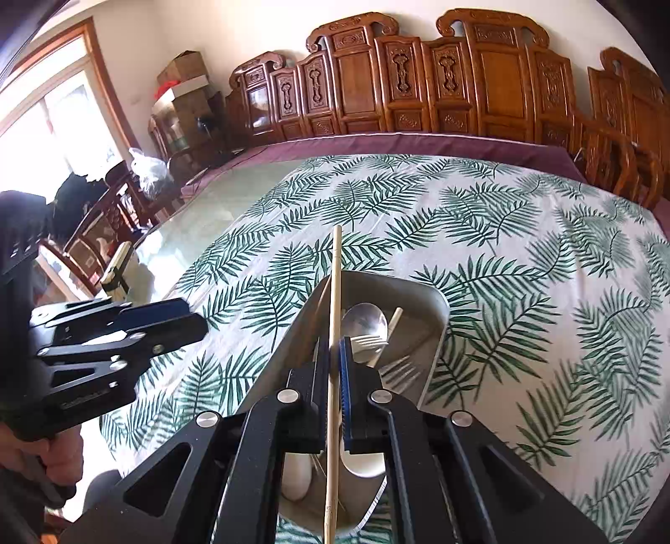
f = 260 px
**How far do you reckon the surface at (455, 283) is from the surface at (242, 98), in centimetres? Reply in plain English.**
The direct distance between the surface at (455, 283) and the surface at (242, 98) works out to 186.2 cm.

**From the surface at (169, 209), how far is the surface at (359, 121), in centimetres? Reply in plain English.**
The 3D distance between the surface at (169, 209) and the surface at (359, 121) comes to 133.4 cm.

**What's the depth to the surface at (359, 121), in centimetres? Reply in plain English.**
The surface at (359, 121) is at a depth of 112.4 cm.

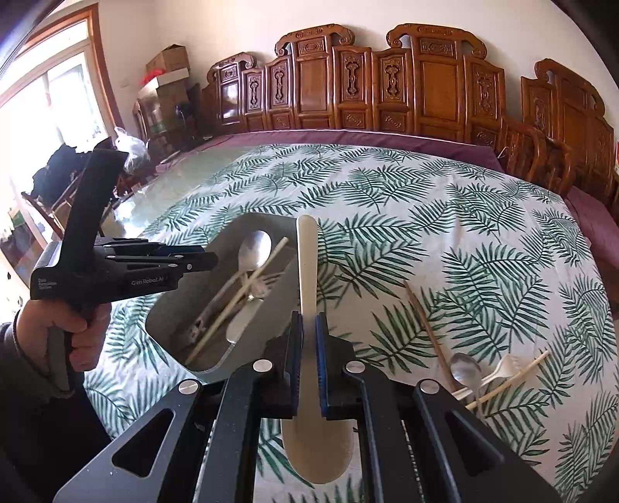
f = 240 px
**How far do you reckon the surface at (176, 268) is from the surface at (358, 370), in centimetres? Reply in plain English.**
The direct distance between the surface at (176, 268) and the surface at (358, 370) works out to 14.2 cm.

**From the surface at (235, 111), how far is the surface at (125, 337), in centimetres? Reply in plain English.**
The 3D distance between the surface at (235, 111) and the surface at (125, 337) comes to 173.2 cm.

**What's the depth to the surface at (361, 83), in centimetres? Reply in plain English.**
The surface at (361, 83) is at a depth of 98.3 cm.

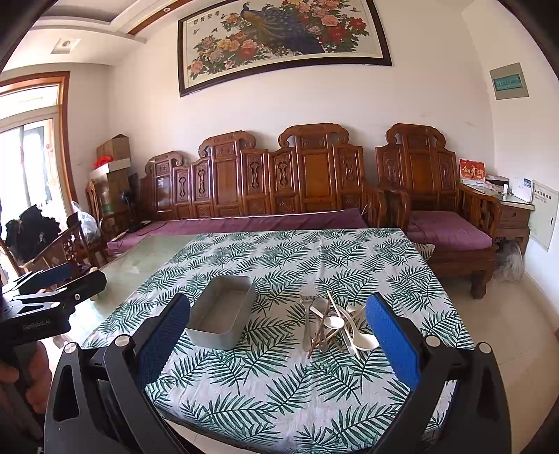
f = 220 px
**How far do you reckon the surface at (340, 147) is from the surface at (224, 169), in centimetres? Reply in plain English.**
The direct distance between the surface at (340, 147) and the surface at (224, 169) works out to 92.6 cm.

**From the surface at (446, 220), how far is the surface at (215, 282), in centimetres? Reply in plain English.**
The 3D distance between the surface at (446, 220) and the surface at (215, 282) comes to 136.6 cm.

**What's the depth to the surface at (224, 169), in centimetres? Reply in plain English.**
The surface at (224, 169) is at a depth of 165.4 cm.

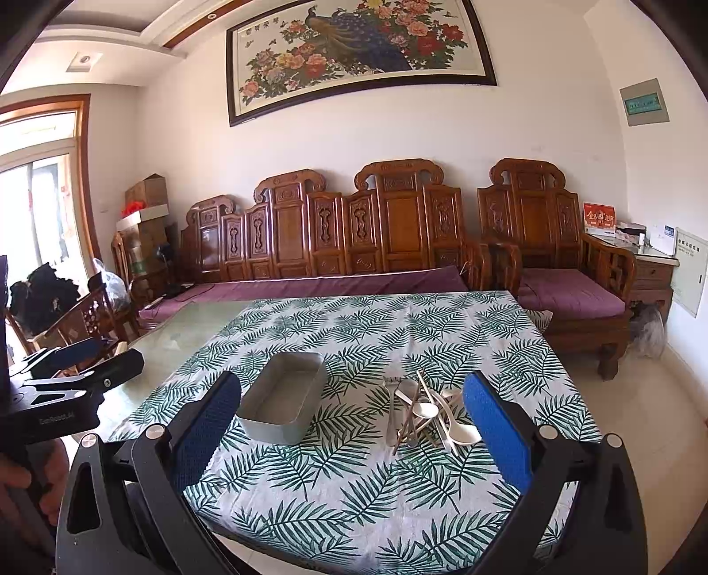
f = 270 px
**How far do you reckon the surface at (453, 114) is from the surface at (333, 423), in centimetres? Reply in plain English.**
The direct distance between the surface at (453, 114) and the surface at (333, 423) works out to 166.3 cm.

**From the surface at (224, 506), how far is the surface at (331, 68), in centimetres? Reply in plain English.**
The 3D distance between the surface at (224, 506) and the surface at (331, 68) comes to 202.5 cm.

**What's the depth to the surface at (224, 506), in centimetres? Reply in plain English.**
The surface at (224, 506) is at a depth of 27.9 cm.

